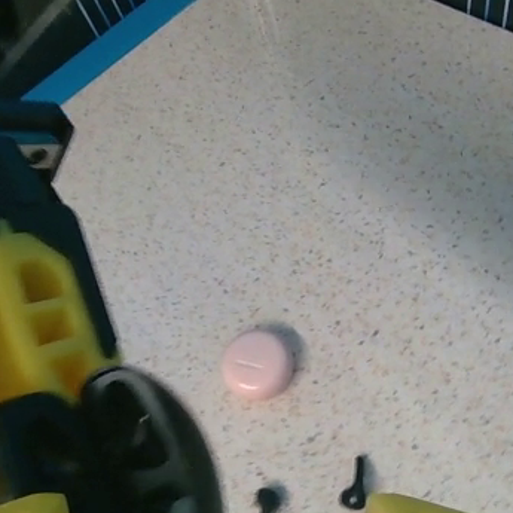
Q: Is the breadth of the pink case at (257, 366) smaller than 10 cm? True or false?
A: true
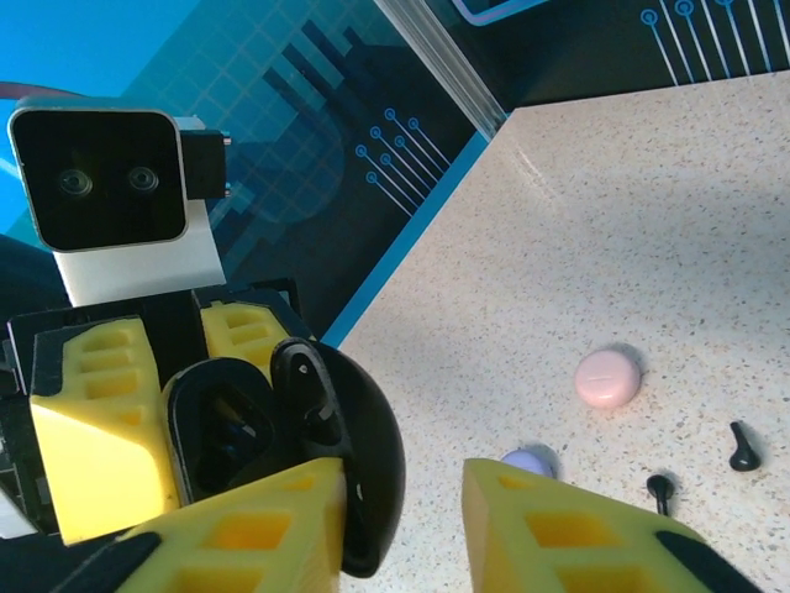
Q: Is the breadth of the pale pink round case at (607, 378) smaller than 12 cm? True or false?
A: true
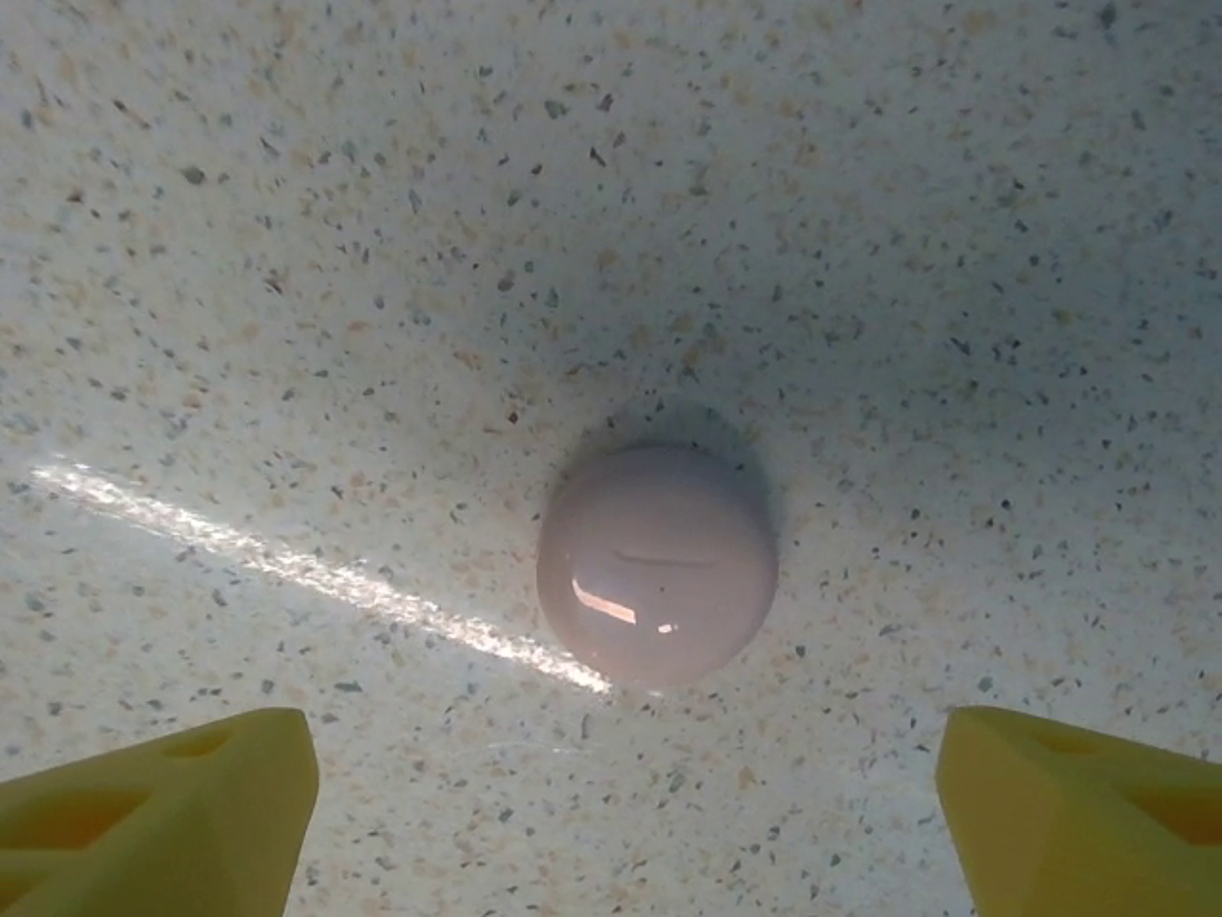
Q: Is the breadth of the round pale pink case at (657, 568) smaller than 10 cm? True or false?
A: true
